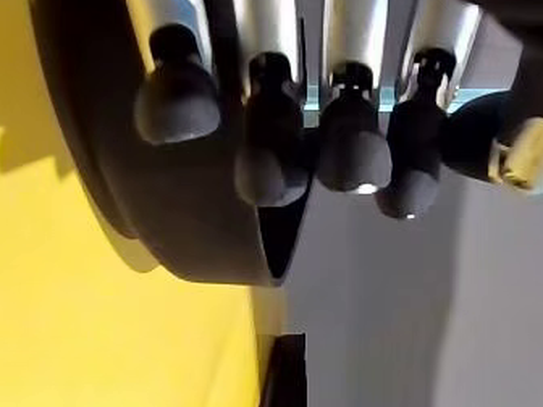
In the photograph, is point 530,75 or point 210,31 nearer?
point 530,75

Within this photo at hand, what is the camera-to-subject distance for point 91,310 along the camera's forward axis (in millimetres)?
156

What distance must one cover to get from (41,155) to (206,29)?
0.169 feet

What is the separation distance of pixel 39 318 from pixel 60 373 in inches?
0.83

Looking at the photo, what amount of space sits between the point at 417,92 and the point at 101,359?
125 millimetres

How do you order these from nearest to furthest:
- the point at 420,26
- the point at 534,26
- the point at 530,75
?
the point at 534,26 → the point at 530,75 → the point at 420,26

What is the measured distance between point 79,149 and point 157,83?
0.055 metres

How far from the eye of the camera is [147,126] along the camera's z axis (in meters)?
0.099

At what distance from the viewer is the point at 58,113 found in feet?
0.435

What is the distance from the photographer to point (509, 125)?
90mm

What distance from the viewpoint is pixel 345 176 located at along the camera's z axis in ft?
0.329

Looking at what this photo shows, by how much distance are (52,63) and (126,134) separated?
0.93 inches

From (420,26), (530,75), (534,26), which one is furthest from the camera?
(420,26)

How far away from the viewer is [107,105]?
0.447 ft

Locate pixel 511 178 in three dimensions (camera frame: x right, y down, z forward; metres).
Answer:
(0.048, -0.005, 0.098)

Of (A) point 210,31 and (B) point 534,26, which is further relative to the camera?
(A) point 210,31

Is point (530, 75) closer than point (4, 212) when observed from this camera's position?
Yes

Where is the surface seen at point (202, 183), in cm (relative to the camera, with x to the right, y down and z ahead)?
(-1.9, -0.6, 14.2)

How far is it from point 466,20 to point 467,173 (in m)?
0.033

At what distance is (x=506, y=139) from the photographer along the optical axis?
92 millimetres

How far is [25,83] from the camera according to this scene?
119 millimetres

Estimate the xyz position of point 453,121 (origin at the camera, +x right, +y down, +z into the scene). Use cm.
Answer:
(4.1, -1.8, 11.2)

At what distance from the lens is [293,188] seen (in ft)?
0.343
